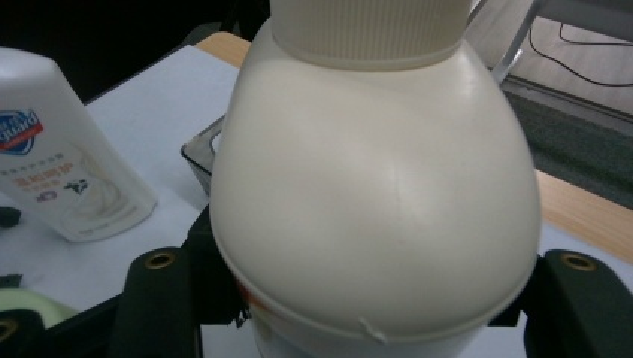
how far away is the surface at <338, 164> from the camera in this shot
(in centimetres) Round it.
Somewhere near 6 cm.
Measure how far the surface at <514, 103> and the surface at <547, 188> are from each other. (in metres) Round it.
Close to 1.17 m.
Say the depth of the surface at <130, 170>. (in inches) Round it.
Its depth is about 13 in.
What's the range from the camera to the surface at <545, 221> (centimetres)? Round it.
About 38 cm.
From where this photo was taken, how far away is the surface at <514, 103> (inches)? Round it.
I'd estimate 54 in.
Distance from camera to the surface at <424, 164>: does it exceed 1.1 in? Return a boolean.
true
